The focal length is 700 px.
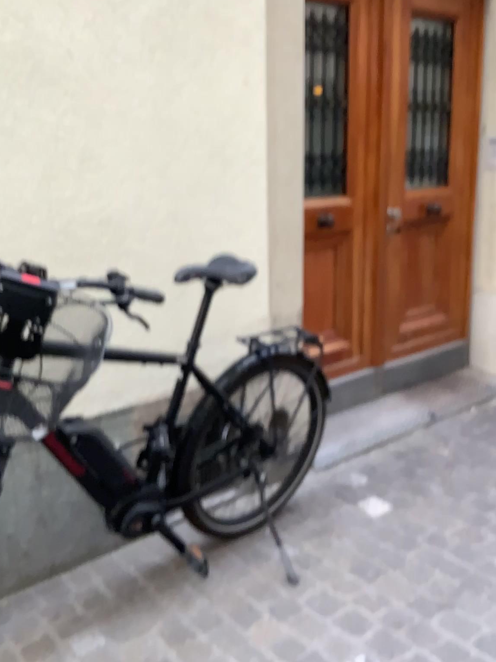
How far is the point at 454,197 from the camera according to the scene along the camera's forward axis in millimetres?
3929

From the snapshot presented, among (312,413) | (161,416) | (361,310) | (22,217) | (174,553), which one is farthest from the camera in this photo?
(361,310)

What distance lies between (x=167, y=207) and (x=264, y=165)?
462 millimetres

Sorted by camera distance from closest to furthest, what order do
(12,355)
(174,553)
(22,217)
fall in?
(12,355)
(22,217)
(174,553)

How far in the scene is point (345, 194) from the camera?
3.37m

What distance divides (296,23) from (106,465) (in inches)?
68.6

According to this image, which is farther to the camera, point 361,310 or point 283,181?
point 361,310

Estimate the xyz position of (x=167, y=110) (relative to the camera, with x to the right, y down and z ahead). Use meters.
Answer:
(-0.27, -0.73, 2.29)

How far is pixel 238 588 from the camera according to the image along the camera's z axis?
7.35ft

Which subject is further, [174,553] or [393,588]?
[174,553]

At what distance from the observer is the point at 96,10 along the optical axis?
2058mm

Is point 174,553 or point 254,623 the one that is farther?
point 174,553

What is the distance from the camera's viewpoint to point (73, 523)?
2346 millimetres

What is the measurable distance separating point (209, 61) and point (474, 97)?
2.03m

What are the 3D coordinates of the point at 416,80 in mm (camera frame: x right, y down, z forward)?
(864, -1282, 3552)

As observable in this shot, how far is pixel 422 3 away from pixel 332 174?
104 centimetres

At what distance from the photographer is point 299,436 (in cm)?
279

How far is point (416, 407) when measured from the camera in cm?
363

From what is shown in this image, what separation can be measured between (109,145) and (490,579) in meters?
1.84

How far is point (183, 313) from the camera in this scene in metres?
2.45

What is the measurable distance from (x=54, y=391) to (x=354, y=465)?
6.20ft

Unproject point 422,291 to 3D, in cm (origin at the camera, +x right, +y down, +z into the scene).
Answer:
(98, -22, 393)

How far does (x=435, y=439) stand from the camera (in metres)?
3.30
